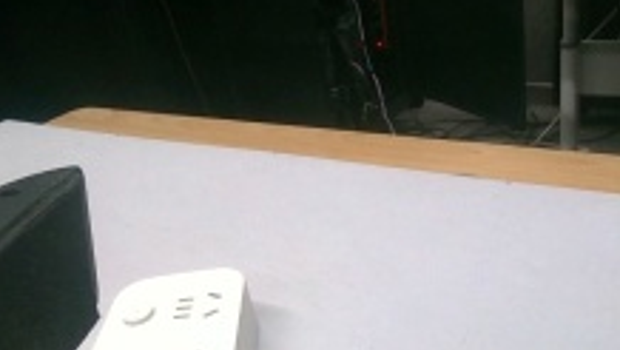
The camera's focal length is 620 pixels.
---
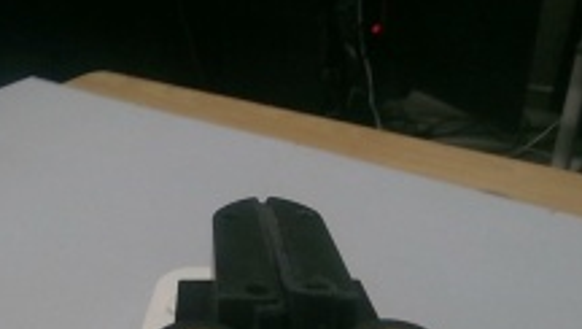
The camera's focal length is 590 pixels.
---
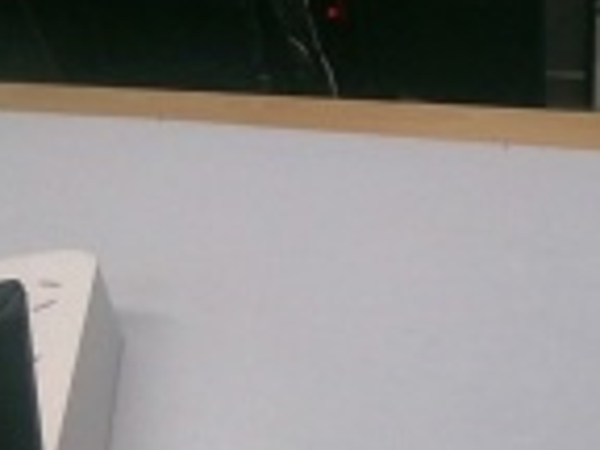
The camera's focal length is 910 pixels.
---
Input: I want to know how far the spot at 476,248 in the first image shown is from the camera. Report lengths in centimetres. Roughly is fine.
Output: 38 cm
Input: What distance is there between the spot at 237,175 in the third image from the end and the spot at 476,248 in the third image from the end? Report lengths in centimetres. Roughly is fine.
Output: 22 cm
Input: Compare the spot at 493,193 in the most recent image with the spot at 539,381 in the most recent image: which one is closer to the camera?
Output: the spot at 539,381 in the most recent image
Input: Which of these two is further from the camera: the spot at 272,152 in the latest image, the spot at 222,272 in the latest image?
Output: the spot at 272,152 in the latest image
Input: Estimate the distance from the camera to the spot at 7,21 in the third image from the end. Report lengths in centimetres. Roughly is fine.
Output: 120 cm
